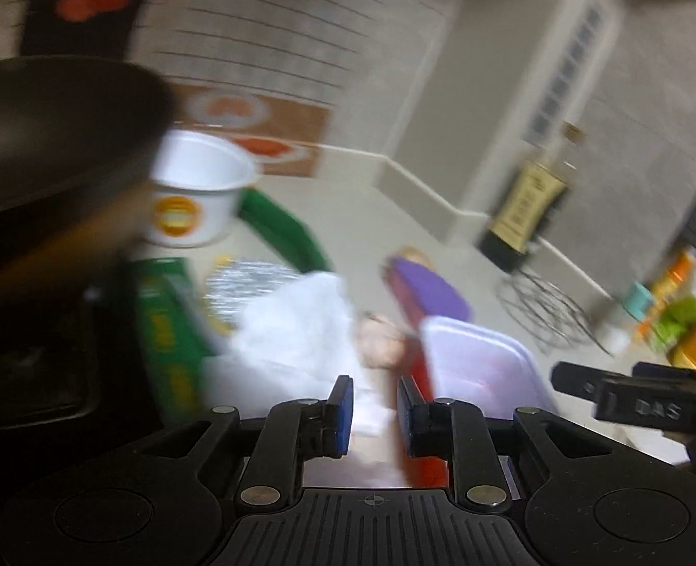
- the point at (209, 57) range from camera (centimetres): 41.1
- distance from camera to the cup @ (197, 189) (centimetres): 30.7
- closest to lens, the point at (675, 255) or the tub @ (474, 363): tub @ (474, 363)
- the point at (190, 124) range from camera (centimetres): 45.9
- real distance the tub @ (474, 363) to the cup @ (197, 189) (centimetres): 29.5
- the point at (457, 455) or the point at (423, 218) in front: point at (457, 455)
